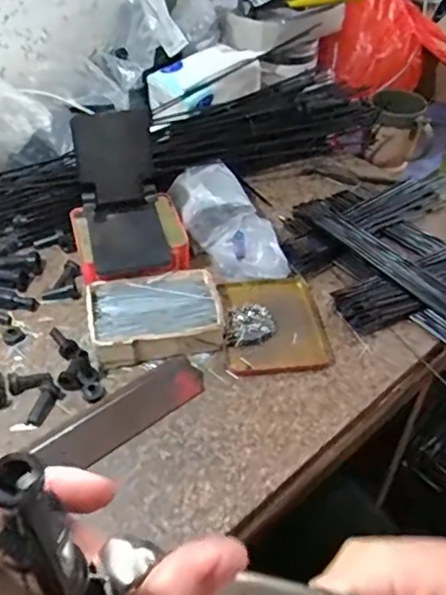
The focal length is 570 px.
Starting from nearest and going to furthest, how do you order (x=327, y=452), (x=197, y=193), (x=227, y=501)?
1. (x=227, y=501)
2. (x=327, y=452)
3. (x=197, y=193)

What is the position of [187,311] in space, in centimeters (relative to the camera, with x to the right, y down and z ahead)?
(-3.7, 1.3, 57.6)

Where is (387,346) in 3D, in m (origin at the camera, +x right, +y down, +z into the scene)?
(0.167, 0.049, 0.595)

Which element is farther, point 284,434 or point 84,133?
point 84,133

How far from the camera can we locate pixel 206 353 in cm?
57.1

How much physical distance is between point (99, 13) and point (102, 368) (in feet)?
1.938

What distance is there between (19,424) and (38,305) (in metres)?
0.147

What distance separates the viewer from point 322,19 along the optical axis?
871 mm

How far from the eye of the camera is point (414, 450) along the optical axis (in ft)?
3.905

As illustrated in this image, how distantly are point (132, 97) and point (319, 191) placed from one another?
301 millimetres

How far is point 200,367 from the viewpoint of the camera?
56.0cm

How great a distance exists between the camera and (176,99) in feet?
2.518

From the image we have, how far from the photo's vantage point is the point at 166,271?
0.604m

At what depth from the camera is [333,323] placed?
1.998ft

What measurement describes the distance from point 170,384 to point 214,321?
0.082 metres

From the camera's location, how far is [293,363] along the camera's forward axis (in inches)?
22.17

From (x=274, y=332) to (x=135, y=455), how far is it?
18.9 centimetres

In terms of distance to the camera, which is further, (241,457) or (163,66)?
(163,66)

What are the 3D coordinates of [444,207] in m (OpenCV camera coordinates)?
(0.283, -0.116, 0.745)

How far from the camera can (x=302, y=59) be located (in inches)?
36.21

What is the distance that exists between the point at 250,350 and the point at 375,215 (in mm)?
266

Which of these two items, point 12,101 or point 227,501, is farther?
point 12,101

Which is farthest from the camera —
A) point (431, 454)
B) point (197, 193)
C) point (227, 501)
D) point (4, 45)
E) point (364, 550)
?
point (431, 454)
